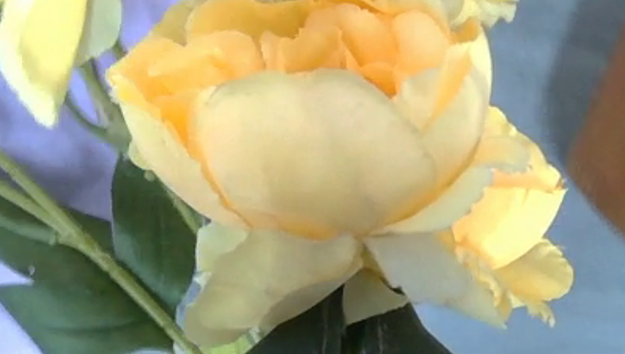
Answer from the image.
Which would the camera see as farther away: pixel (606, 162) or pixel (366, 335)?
pixel (606, 162)
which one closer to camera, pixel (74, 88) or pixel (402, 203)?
pixel (402, 203)
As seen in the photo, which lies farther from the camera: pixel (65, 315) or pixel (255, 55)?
pixel (65, 315)
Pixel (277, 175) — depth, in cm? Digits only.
8.8
